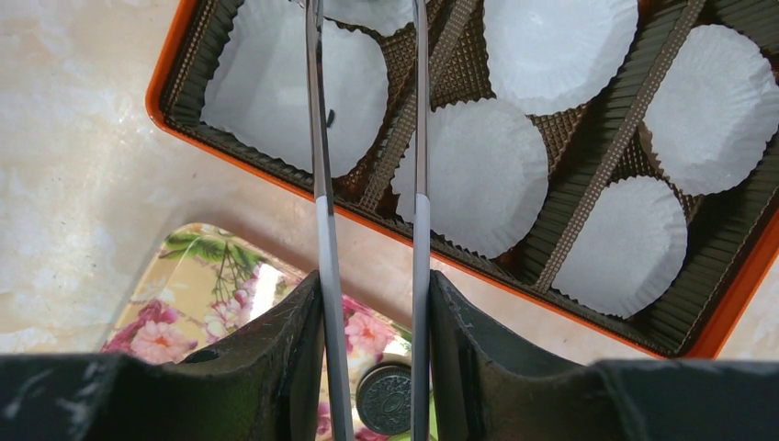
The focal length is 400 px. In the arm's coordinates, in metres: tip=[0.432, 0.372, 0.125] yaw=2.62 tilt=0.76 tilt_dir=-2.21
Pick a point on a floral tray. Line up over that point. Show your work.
Floral tray: at (215, 280)
Where the gripper would land: (364, 237)
Offset right in the picture ≈ -0.090 m
Offset up in the picture ≈ -0.025 m
Picture right, in the arm's axes = (cos(yaw), sin(yaw)) = (cos(2.62), sin(2.62)) = (-0.867, 0.498)
Picture up, in the arm's axes = (-sin(yaw), cos(yaw)) = (-0.498, -0.867)
Move = offset right · picture right + offset up · picture up = -0.090 · (-0.867, 0.498) + (-0.025) · (-0.498, -0.867) = (0.090, -0.023) m
Goal = tip + move = (0.432, 0.372) + (0.090, -0.023) = (0.522, 0.349) m
Length of the move = √(0.090² + (-0.023)²) = 0.093 m
Lined up to begin with (within 0.02 m)? 0.093 ≥ 0.02, so no
